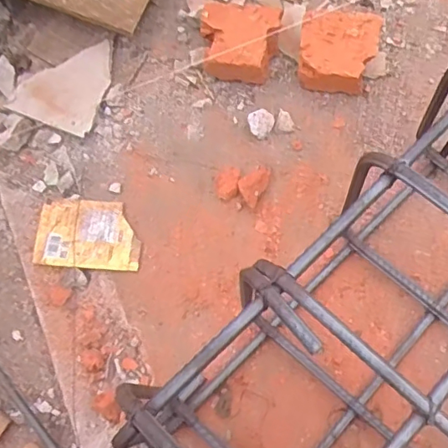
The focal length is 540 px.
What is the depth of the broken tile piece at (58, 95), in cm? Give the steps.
Opposite edges: (107, 39), (68, 133)
True span ≈ 11.3 cm
Span in the image = √((107 − 68)² + (133 − 39)²) = 102 px
Distance = focal length × true span / span in the image = 540 × 11.3 / 102 = 59.8 cm
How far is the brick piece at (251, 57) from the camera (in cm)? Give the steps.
Opposite edges: (199, 25), (280, 25)
True span ≈ 8.9 cm
Span in the image = 280 − 199 = 81 px
Distance = focal length × true span / span in the image = 540 × 8.9 / 81 = 59.3 cm
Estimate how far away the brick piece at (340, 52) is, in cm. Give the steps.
Opposite edges: (299, 52), (377, 52)
True span ≈ 8.7 cm
Span in the image = 377 − 299 = 78 px
Distance = focal length × true span / span in the image = 540 × 8.7 / 78 = 60.2 cm
